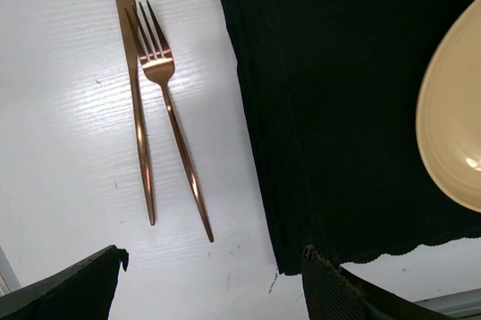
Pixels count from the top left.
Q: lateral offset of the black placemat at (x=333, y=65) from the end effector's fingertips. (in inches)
I need to move sideways to line up with the black placemat at (x=333, y=65), and the move is 3.8 in to the right.
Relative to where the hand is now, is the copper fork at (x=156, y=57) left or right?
To reach the copper fork at (x=156, y=57), the hand has to go left.
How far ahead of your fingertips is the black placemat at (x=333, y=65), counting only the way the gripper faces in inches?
The approach-axis offset between the TCP and the black placemat at (x=333, y=65) is 7.8 in.
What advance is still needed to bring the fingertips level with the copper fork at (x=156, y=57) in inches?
Counting only the direction the gripper points, the copper fork at (x=156, y=57) is ahead of the jaw tips by 7.8 in.
